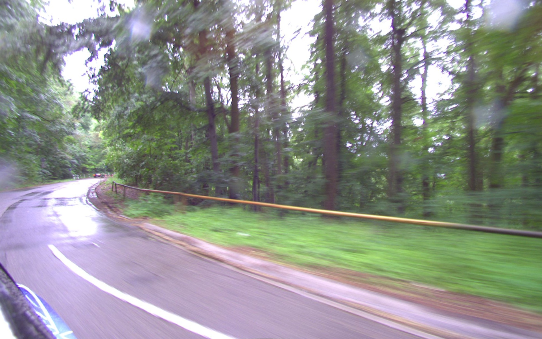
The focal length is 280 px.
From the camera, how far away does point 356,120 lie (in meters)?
22.0

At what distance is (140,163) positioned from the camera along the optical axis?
93.8 feet

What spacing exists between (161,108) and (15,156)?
32707 millimetres

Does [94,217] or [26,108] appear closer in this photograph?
[94,217]

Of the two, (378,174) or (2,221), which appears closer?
(2,221)

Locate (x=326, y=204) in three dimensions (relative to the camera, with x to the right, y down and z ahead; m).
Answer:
(3.43, 1.98, 16.13)

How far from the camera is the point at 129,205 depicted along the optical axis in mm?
12704

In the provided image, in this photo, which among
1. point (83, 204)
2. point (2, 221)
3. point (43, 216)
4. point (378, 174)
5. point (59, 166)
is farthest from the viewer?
point (59, 166)

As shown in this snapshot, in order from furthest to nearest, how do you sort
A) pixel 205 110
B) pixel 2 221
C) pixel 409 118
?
pixel 409 118, pixel 205 110, pixel 2 221

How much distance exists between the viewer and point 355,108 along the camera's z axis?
21.5 m

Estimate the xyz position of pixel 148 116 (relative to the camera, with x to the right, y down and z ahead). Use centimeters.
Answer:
(-912, -390, 2176)

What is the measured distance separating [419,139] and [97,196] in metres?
24.0

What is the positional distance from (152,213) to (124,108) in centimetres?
2338

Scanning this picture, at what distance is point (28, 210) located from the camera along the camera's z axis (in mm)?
11571

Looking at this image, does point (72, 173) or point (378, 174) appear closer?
point (378, 174)

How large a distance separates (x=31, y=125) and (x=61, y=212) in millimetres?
41055

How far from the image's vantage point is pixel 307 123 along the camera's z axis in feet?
32.5

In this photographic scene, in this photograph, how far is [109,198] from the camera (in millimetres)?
16640

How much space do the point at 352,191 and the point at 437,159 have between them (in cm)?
493

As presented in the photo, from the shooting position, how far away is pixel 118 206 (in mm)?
12679

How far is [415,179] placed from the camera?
14.0 meters

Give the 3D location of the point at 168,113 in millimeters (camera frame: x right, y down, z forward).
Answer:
(-7488, -4108, 21510)

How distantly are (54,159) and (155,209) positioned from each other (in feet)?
197
